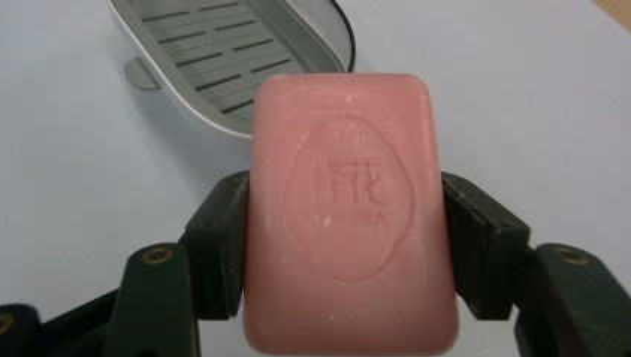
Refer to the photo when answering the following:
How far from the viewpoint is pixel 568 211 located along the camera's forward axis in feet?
0.602

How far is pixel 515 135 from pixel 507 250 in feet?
0.544

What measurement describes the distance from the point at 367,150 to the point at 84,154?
16.9cm

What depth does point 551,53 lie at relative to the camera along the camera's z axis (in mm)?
229

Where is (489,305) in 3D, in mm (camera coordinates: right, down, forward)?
(37, 27, 68)

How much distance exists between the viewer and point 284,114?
0.078 metres

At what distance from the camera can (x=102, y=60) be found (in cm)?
19.9

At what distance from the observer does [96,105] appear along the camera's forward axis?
0.186 metres

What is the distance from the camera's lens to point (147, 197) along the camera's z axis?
16.8 cm

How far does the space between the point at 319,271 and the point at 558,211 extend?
17.8 cm

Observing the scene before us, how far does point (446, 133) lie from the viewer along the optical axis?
0.197 metres

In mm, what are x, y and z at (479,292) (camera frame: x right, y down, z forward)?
(34, 24, 68)

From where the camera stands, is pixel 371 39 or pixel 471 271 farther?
pixel 371 39

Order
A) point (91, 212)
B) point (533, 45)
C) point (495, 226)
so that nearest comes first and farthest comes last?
point (495, 226), point (91, 212), point (533, 45)

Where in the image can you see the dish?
[223,60]

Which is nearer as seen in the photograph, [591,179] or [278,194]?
[278,194]

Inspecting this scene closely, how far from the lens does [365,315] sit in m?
0.068
